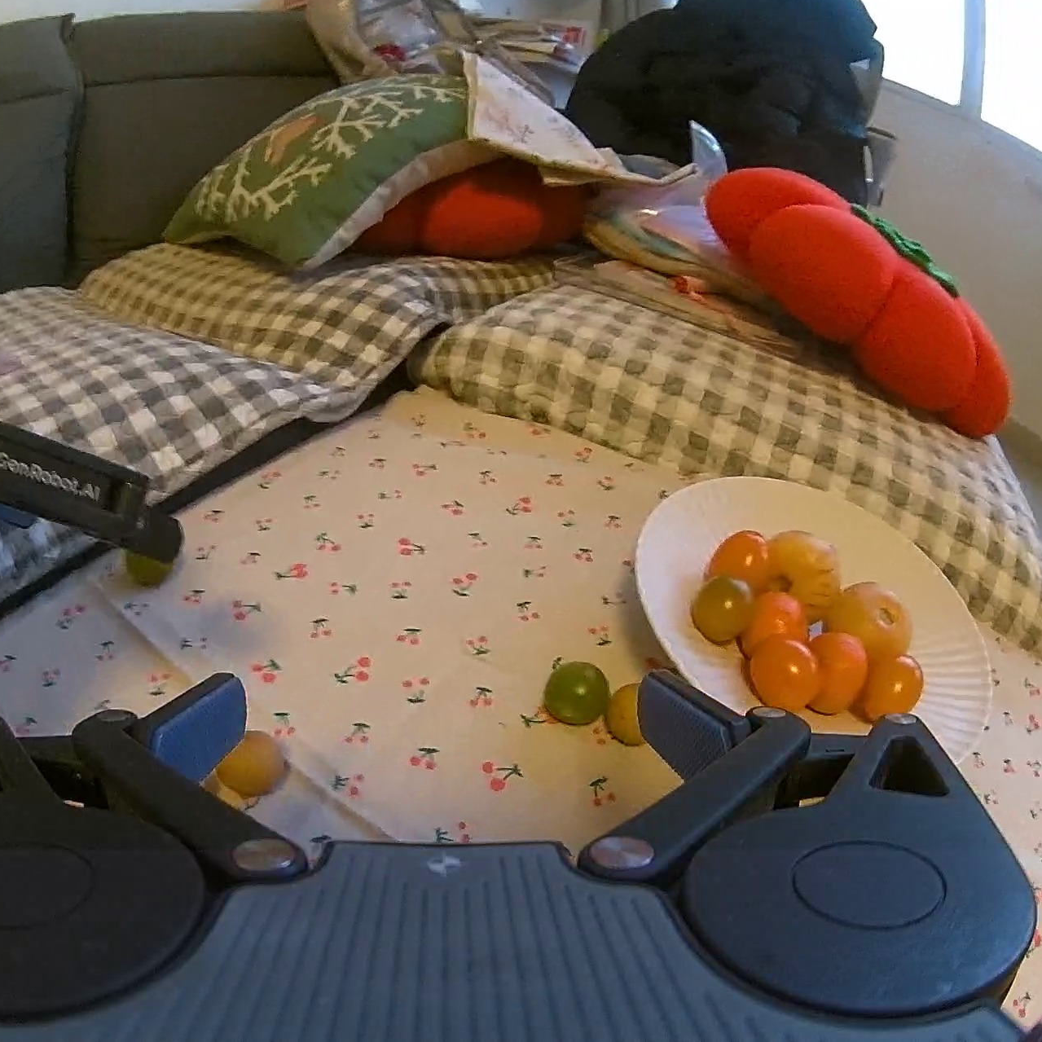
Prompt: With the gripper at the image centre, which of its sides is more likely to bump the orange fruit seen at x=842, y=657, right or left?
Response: Right.

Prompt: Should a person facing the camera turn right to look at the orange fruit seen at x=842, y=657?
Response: No.

